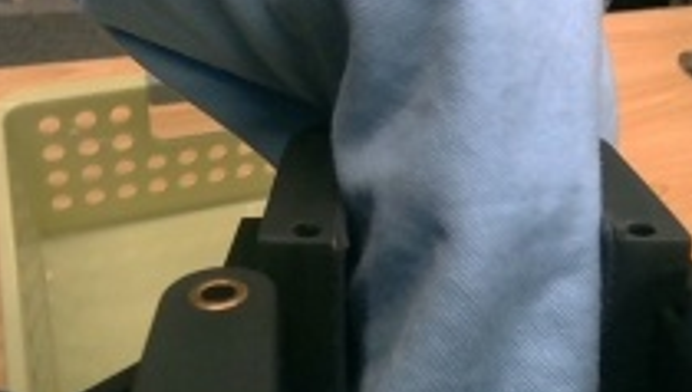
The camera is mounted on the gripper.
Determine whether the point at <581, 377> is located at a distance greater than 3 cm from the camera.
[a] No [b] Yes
b
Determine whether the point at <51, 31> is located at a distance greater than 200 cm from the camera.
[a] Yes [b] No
b
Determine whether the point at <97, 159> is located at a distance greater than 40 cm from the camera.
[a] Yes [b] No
b
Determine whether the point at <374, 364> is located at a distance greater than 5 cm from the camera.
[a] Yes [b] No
a
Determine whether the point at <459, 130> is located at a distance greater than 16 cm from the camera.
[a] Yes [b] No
b
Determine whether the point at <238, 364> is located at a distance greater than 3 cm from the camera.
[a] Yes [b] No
a
